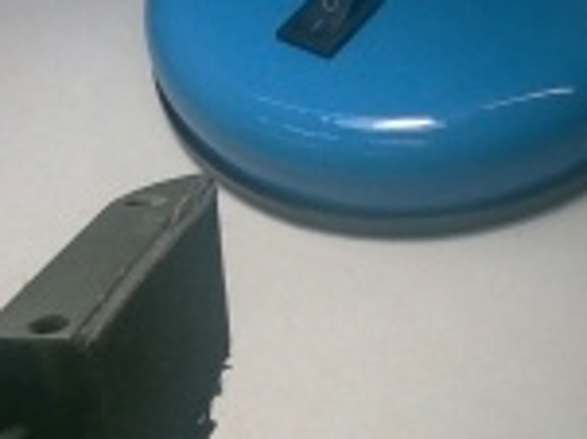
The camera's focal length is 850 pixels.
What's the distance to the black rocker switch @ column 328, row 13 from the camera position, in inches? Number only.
7.5
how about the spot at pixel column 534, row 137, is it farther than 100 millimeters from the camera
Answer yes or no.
yes
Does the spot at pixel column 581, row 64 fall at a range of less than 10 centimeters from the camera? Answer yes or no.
no
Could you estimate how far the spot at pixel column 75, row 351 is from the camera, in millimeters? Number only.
72
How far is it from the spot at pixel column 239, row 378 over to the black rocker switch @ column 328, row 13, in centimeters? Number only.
8.2
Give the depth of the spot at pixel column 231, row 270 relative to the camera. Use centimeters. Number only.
18.8
